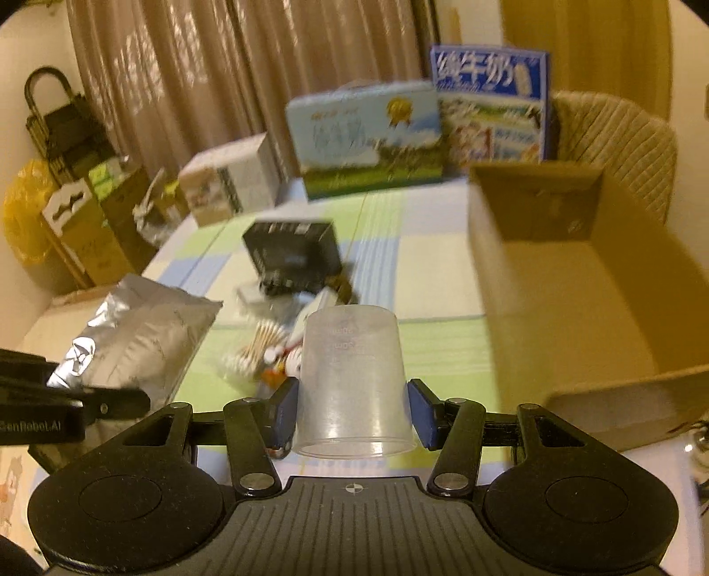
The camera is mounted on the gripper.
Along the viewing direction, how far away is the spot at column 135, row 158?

149.2 cm.

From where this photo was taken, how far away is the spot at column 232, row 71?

116.8 cm.

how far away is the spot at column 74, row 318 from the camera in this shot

104.2 cm.

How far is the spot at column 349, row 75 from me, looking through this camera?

123.4 cm.

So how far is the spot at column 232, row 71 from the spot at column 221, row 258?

121.0 cm.

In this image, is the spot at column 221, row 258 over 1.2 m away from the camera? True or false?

False.

